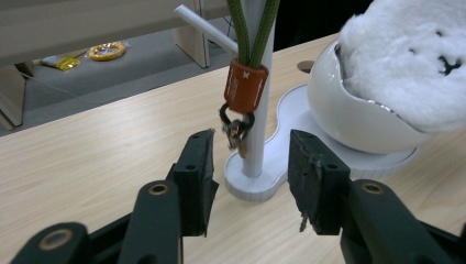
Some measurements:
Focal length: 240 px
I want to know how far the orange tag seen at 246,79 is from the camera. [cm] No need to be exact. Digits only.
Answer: 14
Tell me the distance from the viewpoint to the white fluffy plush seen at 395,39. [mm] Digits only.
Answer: 201
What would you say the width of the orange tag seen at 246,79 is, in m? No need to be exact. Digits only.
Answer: 0.02
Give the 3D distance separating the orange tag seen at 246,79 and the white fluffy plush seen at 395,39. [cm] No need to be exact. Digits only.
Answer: 15
